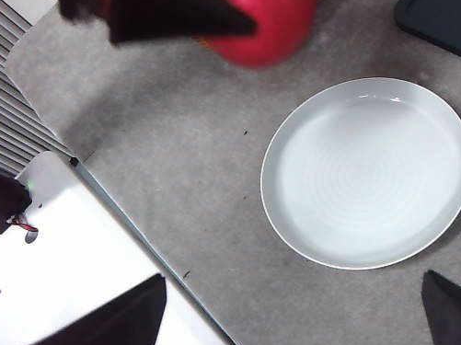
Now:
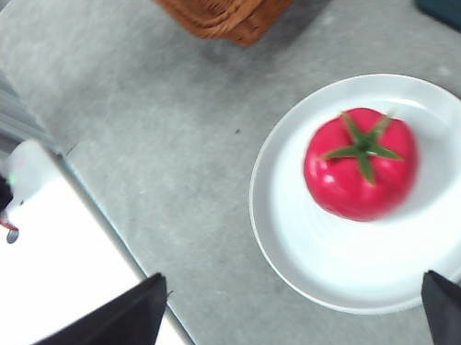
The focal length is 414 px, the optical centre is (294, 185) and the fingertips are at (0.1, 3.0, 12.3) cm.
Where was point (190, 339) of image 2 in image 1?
[205, 313]
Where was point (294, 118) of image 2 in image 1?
[297, 117]
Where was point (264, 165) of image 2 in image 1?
[272, 158]
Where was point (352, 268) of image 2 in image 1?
[351, 237]
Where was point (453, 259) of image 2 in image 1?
[437, 222]
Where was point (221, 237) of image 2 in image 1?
[233, 222]
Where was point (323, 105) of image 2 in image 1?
[322, 105]
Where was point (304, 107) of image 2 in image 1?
[305, 108]
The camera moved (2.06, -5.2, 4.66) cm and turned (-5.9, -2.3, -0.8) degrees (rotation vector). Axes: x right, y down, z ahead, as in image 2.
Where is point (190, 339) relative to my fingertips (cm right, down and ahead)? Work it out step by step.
In image 1: (205, 313)
Lens distortion: small
Without the rotation = (205, 313) rotated by (5.9, 2.3, 0.8) degrees = (223, 266)
Disparity in y = 266 - 339 = -73 px
Pixels from centre = 266 - 185 = 81 px
Depth = (focal length * move down - pixels from centre * move ahead) / disparity = (414 * (-5.2) - 81 * 4.66) / (-73) = (-2152.8 - 377.46) / (-73) = -2530.26 / (-73) = 34.7 cm
Right of the camera = (x - centre x) * depth / focal length = (190 - 294) * 34.7 / 414 = -8.7 cm
Down from the camera = (y - centre y) * depth / focal length = (339 - 185) * 34.7 / 414 = 12.9 cm
From the fingertips = (right, down, depth) - fingertips = (-8.7, 12.9, 34.7) - (0.1, 3.0, 12.3) = (-8.8, 9.9, 22.4) cm
If I closed now, would that point be between the fingertips? no
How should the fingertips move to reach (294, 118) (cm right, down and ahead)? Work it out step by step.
In image 1: (297, 117)
Lens distortion: small
Without the rotation = (297, 117) rotated by (5.9, 2.3, 0.8) degrees = (315, 72)
Disparity in y = 72 - 118 = -46 px
Pixels from centre = 72 - 185 = -113 px
Depth = (focal length * move down - pixels from centre * move ahead) / disparity = (414 * (-5.2) - (-113) * 4.66) / (-46) = (-2152.8 - (-526.58)) / (-46) = -1626.22 / (-46) = 35.4 cm
Right of the camera = (x - centre x) * depth / focal length = (294 - 294) * 35.4 / 414 = 0.0 cm
Down from the camera = (y - centre y) * depth / focal length = (118 - 185) * 35.4 / 414 = -5.7 cm
From the fingertips = (right, down, depth) - fingertips = (0.0, -5.7, 35.4) - (0.1, 3.0, 12.3) = (-0.1, -8.7, 23.1) cm
If I closed now, would that point be between the fingertips? no
